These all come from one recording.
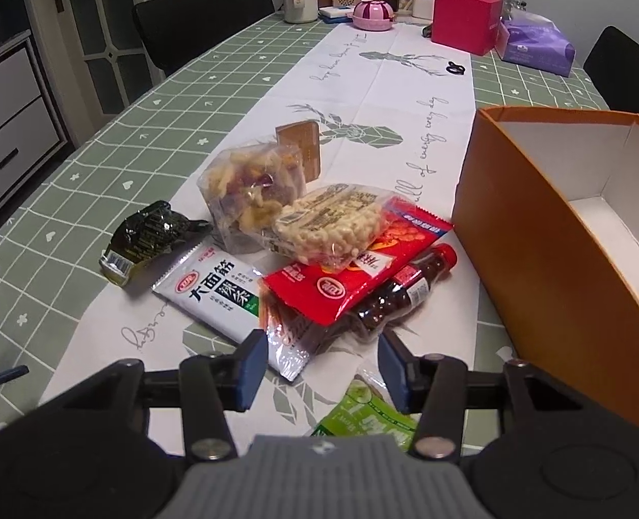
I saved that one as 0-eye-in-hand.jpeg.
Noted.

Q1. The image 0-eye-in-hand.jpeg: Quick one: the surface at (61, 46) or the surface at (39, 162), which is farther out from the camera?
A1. the surface at (39, 162)

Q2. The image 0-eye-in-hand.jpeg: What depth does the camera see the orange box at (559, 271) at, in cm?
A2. 18.9 cm

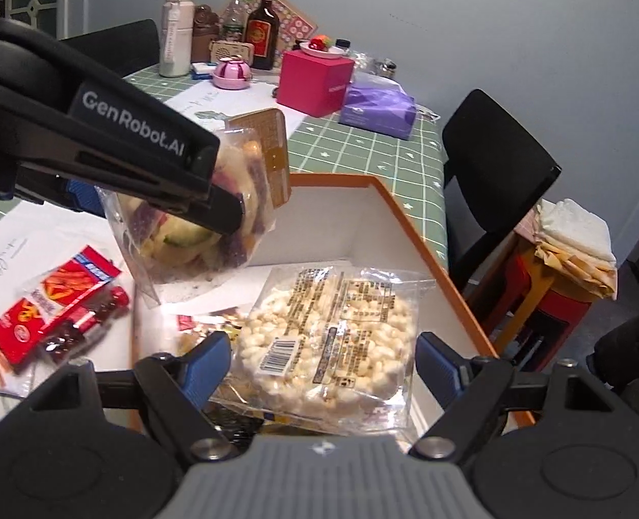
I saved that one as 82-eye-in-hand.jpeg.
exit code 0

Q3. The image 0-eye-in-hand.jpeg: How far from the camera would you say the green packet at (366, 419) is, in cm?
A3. 19.5 cm

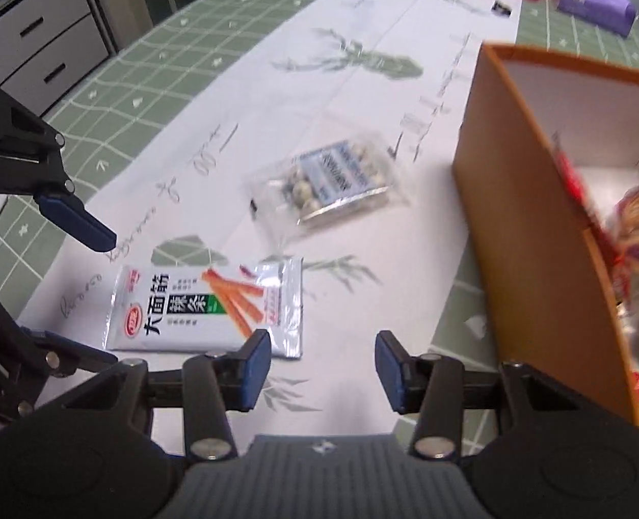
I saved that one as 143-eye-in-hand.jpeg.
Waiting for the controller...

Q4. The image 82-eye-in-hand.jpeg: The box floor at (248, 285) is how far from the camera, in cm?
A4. 38.4 cm

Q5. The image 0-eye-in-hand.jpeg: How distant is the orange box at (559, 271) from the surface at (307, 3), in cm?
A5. 81.1 cm

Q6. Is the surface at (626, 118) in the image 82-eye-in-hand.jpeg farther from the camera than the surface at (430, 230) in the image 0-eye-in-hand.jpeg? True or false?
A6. true

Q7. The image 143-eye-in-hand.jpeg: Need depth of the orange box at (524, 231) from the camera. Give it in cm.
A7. 17.4 cm

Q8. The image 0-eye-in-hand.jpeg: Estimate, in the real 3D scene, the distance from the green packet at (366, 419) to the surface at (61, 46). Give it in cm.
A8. 208.9 cm

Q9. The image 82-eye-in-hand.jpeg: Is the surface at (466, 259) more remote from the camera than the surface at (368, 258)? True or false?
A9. true

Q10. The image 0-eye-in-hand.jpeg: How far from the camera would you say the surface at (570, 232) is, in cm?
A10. 17.5 cm

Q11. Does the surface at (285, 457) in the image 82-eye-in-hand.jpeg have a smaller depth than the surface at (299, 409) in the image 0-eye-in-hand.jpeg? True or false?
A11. true

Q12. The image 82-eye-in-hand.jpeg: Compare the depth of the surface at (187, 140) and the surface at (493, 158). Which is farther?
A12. the surface at (493, 158)

